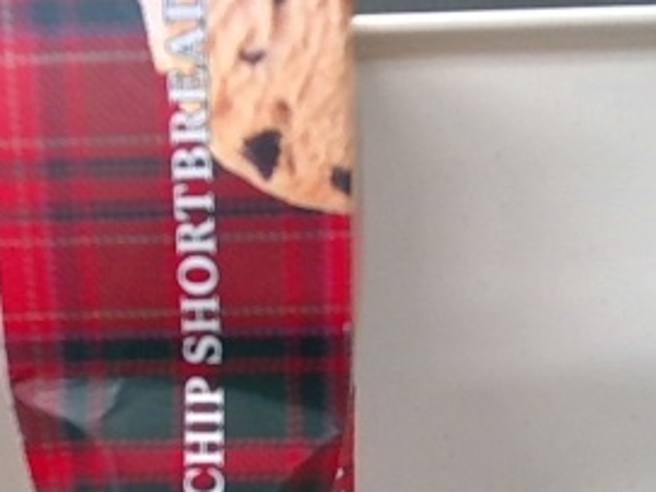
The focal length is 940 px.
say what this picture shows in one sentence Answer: it's a close-up of a tartan shortbread packet next to a plain off-white surface with a rim.
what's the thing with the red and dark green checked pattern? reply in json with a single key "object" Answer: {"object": "packet of chip shortbread"}
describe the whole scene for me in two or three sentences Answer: a red tartan packet of chip shortbread fills the left side, with white lettering running up it and a picture of a cookie with dark chips near the top. to its right is a plain off-white surface with a pale rim along its top edge. a strip of dark grey shows above the rim.
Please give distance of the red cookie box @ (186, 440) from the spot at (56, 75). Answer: Looks like 4.1 cm.
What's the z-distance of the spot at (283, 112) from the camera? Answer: Approximately 10.2 cm.
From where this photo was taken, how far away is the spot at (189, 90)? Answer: It's roughly 10.2 cm from the lens.
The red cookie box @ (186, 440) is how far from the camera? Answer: Its depth is about 10.0 cm.
